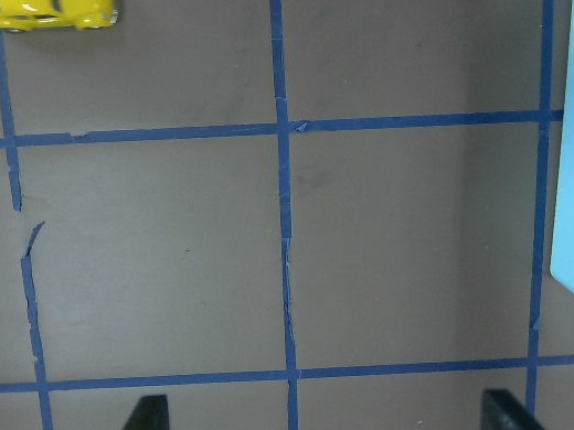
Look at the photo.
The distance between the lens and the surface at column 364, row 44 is 0.45 m.
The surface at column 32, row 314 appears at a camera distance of 0.49 m.
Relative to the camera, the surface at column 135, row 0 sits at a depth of 0.44 m.
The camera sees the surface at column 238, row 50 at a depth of 0.45 m.
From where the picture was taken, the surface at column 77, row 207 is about 0.47 m away.
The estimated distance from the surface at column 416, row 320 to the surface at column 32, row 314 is 0.37 m.
